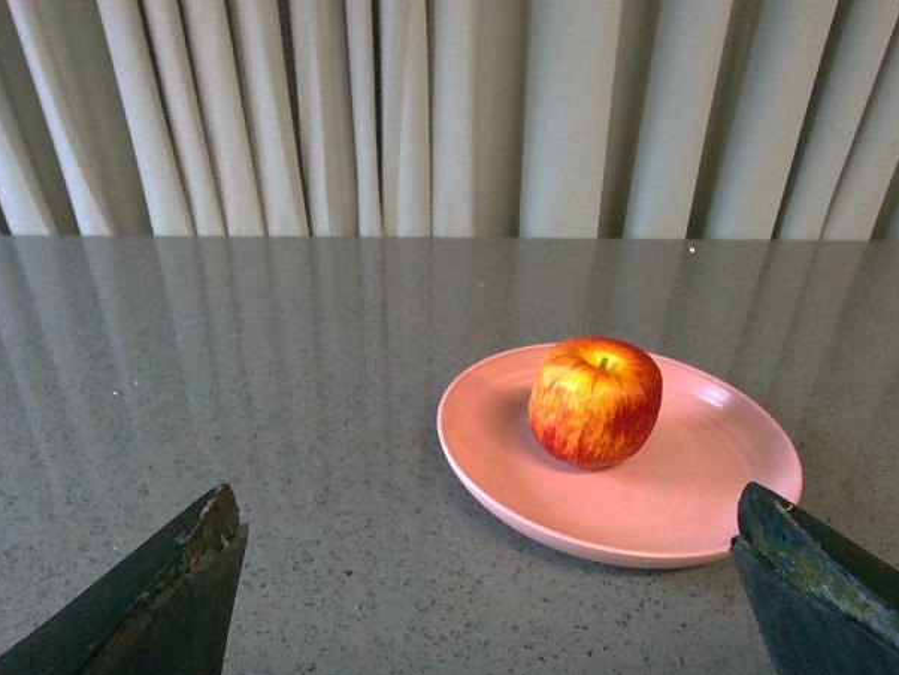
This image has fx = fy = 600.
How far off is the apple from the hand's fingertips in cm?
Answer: 21.5 centimeters
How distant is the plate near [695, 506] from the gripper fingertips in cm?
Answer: 25.6 centimeters
